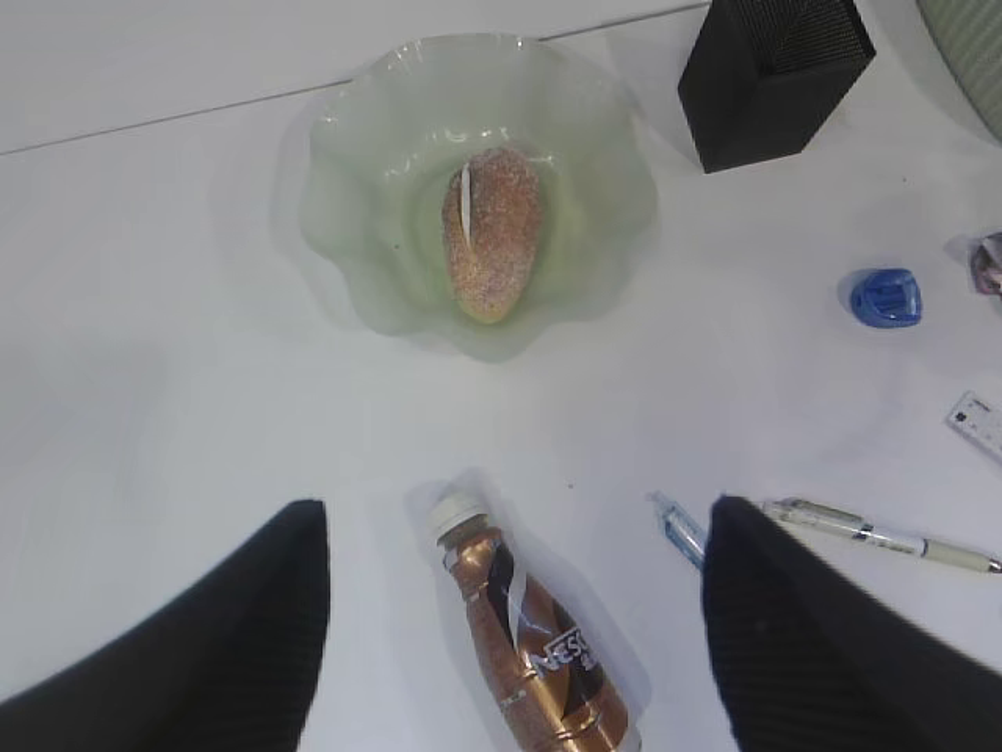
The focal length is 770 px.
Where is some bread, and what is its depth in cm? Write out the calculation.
Location: (492, 238)
Edges: (486, 150), (499, 320)
Apparent span = √((499 − 486)² + (320 − 150)²) = 170 px
Physical span ≈ 10.7 cm
Depth = focal length × physical span ÷ apparent span = 770 × 10.7 ÷ 170 = 48.5 cm
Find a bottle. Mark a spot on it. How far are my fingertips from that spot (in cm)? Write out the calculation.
Where the fingertips would meet: at (516, 552), depth ≈ 12.0 cm
Bottle: at (555, 696), depth ≈ 38.7 cm
Forward = object depth − fingertip depth = 38.7 − 12.0 = 26.7 cm
Right of the fingertips ≈ 2.4 cm
Down from the fingertips ≈ 14.2 cm
Straight-line distance = √(forward² + right² + down²) = √(26.7² + 2.4² + 14.2²) = 30.3 cm
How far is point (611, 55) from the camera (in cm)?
56.4
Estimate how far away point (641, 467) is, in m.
0.479
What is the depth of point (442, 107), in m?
0.520
